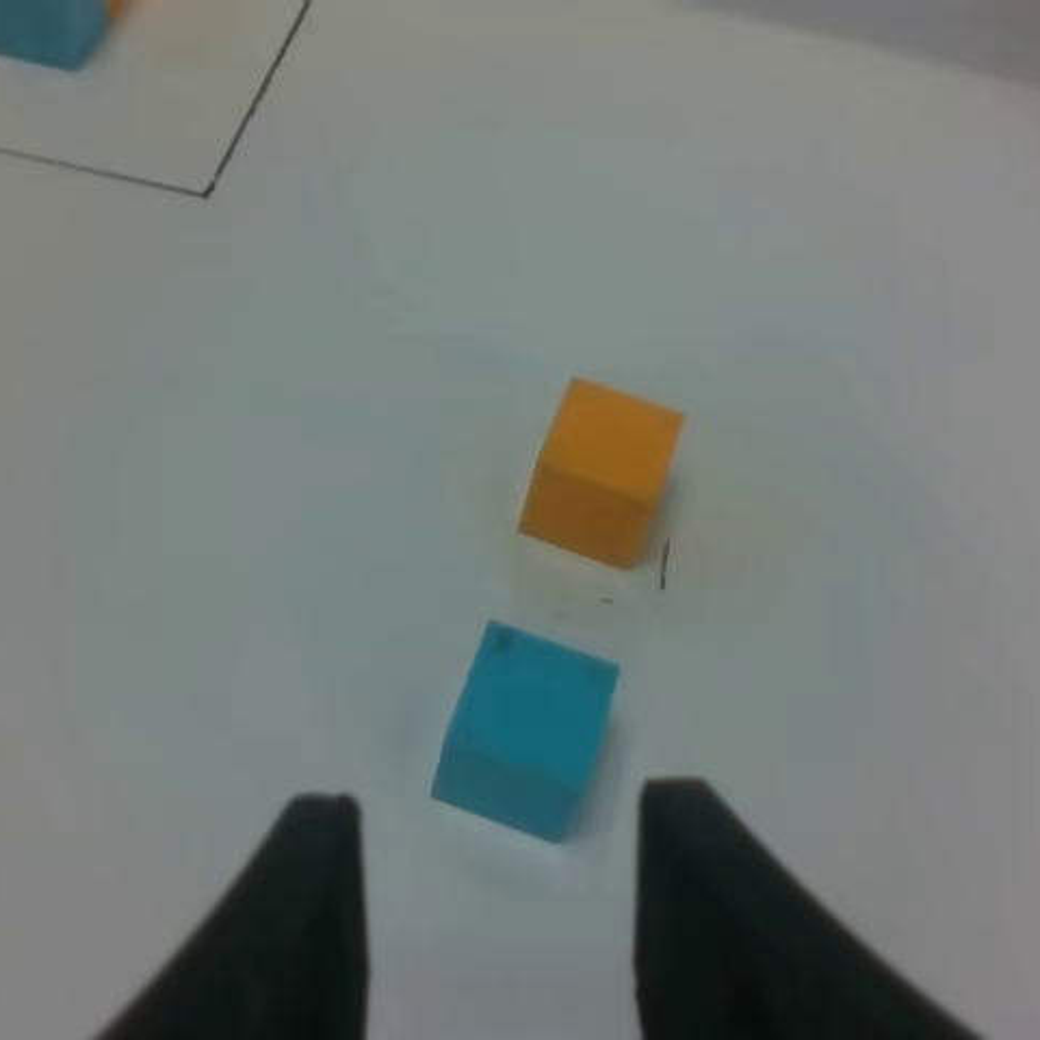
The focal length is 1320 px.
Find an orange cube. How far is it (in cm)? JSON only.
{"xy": [601, 473], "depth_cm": 41.8}
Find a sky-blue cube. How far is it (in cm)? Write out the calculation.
Pixel: (529, 729)
Edges: (497, 821), (560, 646)
Size in pixels = sqrt((560 - 497)**2 + (821 - 646)**2) = 186 px
True size ~ 5.3 cm
Distance = focal length * true size / size in pixels = 1320 * 5.3 / 186 = 37.6 cm
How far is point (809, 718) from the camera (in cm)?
41.9
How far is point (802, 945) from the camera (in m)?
0.087
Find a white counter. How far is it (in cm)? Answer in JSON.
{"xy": [72, 544], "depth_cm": 42.2}
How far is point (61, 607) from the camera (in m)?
0.408
